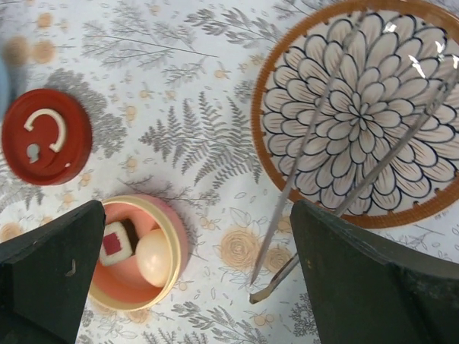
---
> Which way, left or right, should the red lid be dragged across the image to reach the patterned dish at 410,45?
right
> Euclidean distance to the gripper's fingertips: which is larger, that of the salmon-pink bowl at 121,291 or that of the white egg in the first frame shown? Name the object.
the salmon-pink bowl
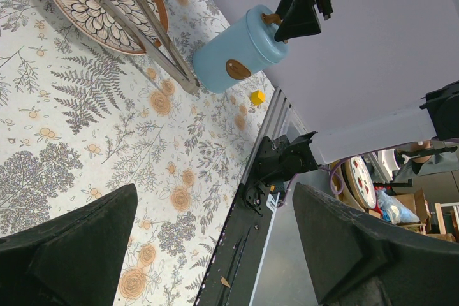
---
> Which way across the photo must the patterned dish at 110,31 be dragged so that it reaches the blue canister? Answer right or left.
right
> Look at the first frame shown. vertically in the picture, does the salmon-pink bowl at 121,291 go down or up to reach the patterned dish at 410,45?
up
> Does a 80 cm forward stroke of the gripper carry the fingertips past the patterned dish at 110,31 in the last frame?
yep
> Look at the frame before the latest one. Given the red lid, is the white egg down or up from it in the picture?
down
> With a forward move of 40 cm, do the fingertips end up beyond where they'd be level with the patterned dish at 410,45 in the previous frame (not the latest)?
yep
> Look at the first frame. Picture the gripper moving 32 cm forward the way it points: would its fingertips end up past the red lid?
yep
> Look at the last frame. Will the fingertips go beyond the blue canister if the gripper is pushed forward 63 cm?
yep
